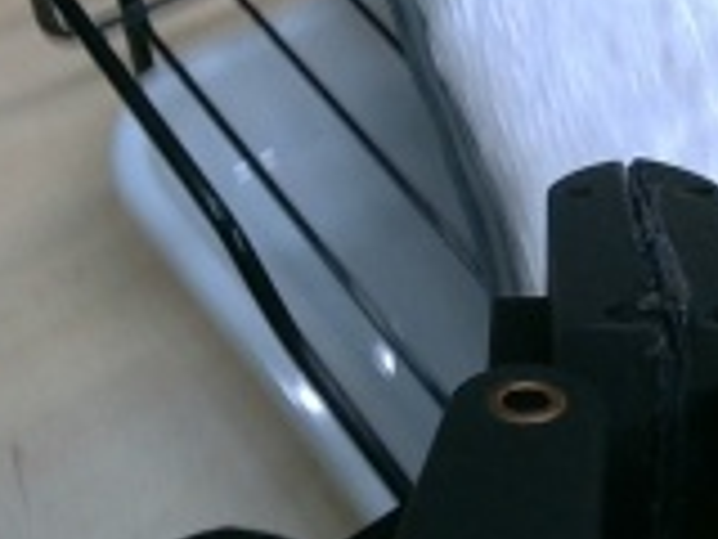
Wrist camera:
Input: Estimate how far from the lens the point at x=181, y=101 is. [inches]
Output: 7.3 inches
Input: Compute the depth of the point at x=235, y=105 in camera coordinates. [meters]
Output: 0.189 meters
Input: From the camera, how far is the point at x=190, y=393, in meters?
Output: 0.183 meters
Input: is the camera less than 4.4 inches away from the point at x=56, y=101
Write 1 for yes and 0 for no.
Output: 0
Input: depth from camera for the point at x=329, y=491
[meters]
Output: 0.176 meters
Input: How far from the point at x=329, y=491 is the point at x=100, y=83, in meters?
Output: 0.099 meters
